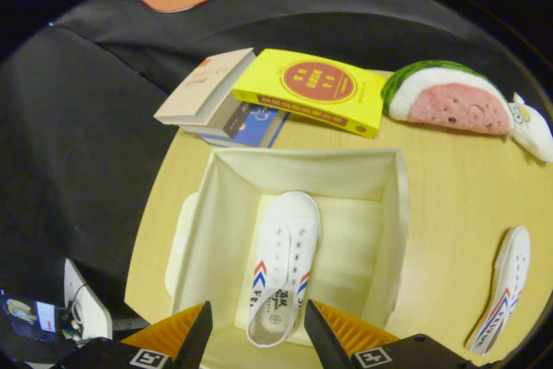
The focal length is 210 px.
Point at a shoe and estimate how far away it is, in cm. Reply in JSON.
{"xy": [287, 234], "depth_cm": 26.2}
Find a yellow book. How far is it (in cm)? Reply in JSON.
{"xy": [325, 90], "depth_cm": 29.9}
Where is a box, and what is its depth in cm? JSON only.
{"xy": [352, 180], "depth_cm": 21.3}
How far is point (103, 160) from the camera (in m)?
0.600
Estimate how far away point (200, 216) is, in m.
0.208
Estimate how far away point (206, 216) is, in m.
0.216
